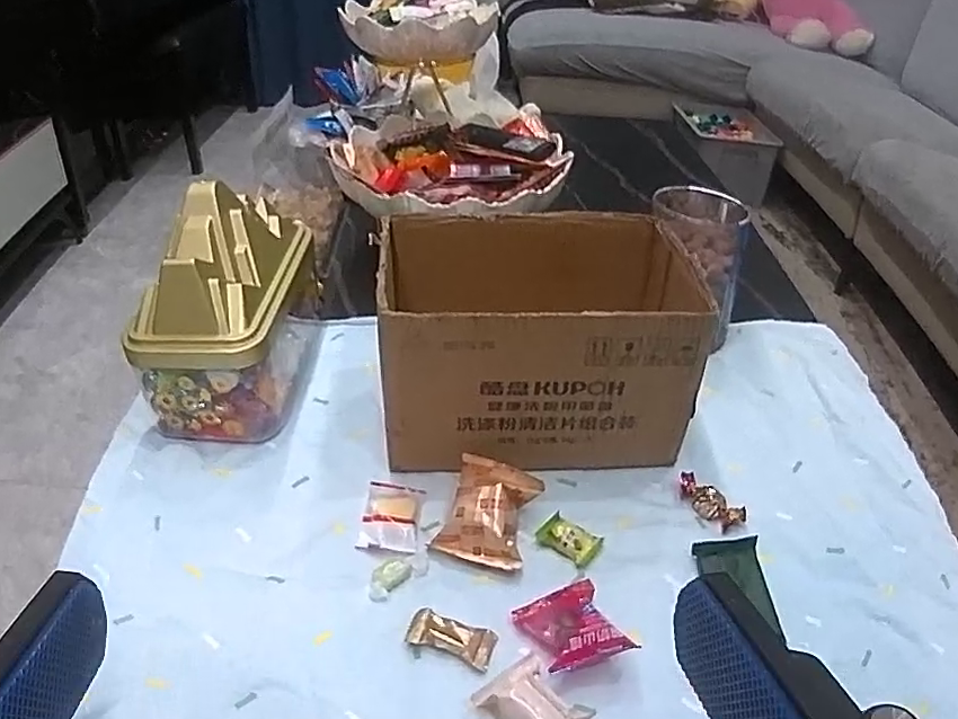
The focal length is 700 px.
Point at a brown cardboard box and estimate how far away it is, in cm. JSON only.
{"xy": [532, 339], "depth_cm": 44.9}
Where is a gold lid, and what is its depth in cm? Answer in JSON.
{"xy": [231, 268], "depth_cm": 54.2}
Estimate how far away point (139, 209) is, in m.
2.010
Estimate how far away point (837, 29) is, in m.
1.798
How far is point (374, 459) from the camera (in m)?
0.556
